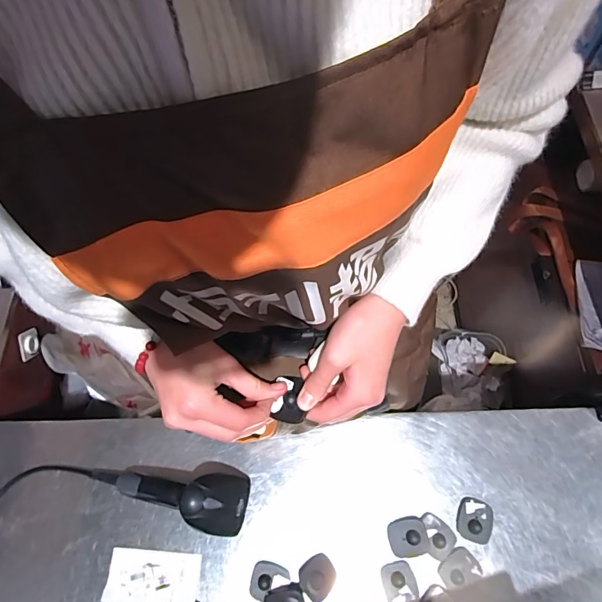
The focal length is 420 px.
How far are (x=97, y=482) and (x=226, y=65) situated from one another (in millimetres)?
555

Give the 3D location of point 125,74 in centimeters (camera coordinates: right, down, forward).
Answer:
(-6.9, -8.9, 16.5)

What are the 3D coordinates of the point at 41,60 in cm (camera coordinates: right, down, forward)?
(-9.9, -9.2, 16.0)

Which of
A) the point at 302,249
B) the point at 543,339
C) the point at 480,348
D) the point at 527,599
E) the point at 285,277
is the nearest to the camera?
the point at 302,249

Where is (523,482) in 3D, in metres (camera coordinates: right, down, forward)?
(0.281, 0.229, 0.532)

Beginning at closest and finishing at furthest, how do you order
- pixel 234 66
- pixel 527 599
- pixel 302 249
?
pixel 234 66
pixel 302 249
pixel 527 599

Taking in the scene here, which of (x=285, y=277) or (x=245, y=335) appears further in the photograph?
(x=245, y=335)

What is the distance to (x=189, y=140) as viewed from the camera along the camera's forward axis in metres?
0.179

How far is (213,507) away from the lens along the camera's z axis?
18.57 inches

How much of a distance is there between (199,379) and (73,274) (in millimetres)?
138

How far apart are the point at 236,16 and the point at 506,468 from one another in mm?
574

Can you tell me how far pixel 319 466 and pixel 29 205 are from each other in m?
0.469

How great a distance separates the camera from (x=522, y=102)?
0.309 metres

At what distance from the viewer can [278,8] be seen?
0.155 metres

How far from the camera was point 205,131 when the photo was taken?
0.176 meters

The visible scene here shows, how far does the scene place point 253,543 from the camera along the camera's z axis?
512 millimetres

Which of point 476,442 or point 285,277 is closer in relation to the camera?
point 285,277

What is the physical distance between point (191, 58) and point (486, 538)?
0.575 meters

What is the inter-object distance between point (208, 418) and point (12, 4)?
0.266 metres

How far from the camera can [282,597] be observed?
0.483 m

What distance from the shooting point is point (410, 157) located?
0.207m

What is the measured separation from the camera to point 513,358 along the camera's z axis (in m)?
1.093

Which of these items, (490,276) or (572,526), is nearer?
(572,526)
